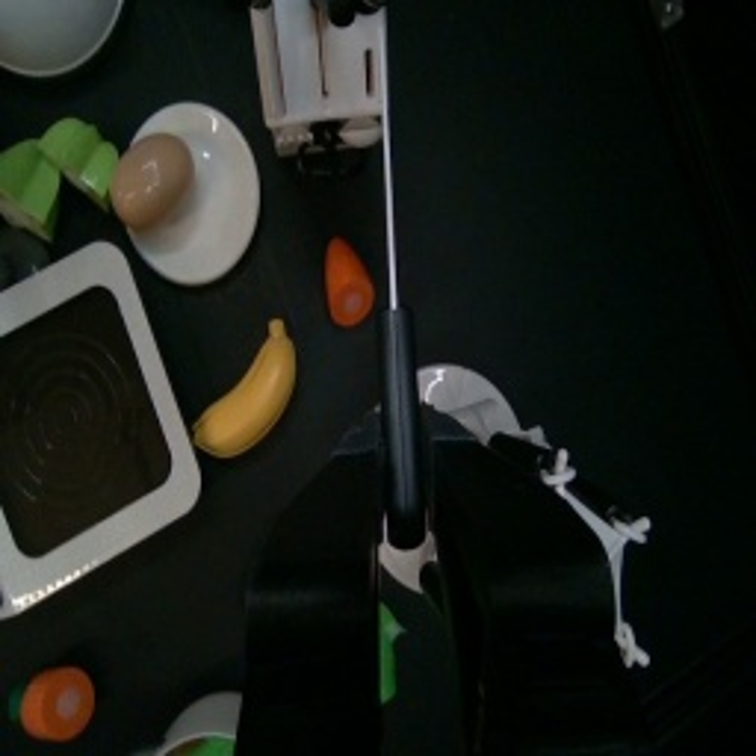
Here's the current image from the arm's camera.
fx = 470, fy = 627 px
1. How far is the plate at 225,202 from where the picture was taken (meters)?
It's roughly 0.339 meters from the lens.
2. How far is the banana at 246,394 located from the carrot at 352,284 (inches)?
That's roughly 3.7 inches.
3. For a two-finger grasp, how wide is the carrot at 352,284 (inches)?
I'd estimate 1.3 inches.
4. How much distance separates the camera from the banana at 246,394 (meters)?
The camera is 0.325 meters from the banana at 246,394.
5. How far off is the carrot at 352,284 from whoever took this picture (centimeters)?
Maybe 33.4 centimeters.
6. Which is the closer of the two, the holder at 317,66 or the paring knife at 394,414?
The paring knife is closer.
